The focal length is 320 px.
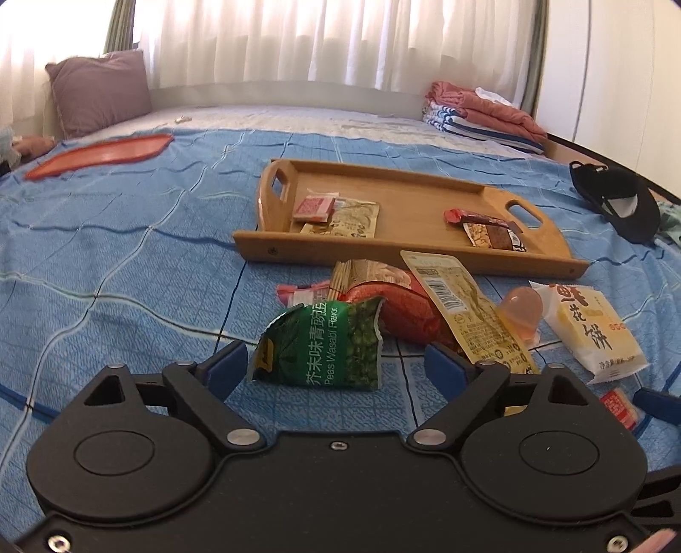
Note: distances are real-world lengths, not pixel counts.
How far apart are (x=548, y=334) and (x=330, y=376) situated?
0.18m

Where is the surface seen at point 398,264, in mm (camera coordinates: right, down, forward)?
(48, -3, 259)

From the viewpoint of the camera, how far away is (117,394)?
0.08 m

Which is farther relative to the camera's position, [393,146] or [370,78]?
[370,78]

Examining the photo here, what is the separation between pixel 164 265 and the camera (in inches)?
8.84

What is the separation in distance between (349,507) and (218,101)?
69.47 inches

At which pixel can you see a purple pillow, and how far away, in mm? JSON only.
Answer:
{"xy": [98, 92], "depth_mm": 890}

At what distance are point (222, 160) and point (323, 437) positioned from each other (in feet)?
1.66

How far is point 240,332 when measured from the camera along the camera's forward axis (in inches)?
7.04

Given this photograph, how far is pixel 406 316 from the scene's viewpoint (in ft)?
0.58

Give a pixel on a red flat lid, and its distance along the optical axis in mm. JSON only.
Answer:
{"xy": [102, 153], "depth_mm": 544}

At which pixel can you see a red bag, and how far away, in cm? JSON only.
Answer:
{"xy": [404, 311], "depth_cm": 17.7}

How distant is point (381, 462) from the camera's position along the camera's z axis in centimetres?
5.3

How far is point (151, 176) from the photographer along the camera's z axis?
407 mm

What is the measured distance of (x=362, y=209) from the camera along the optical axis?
1.117 feet

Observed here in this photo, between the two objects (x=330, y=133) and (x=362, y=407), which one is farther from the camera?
(x=330, y=133)

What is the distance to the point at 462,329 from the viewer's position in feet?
0.56

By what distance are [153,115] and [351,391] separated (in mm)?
1541

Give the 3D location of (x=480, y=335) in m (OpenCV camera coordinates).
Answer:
(0.082, 0.040, 0.170)

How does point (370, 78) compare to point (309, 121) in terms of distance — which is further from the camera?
point (370, 78)

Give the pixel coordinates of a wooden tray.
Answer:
[417,251]

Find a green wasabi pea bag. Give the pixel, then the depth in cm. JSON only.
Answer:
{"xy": [324, 345], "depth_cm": 14.9}
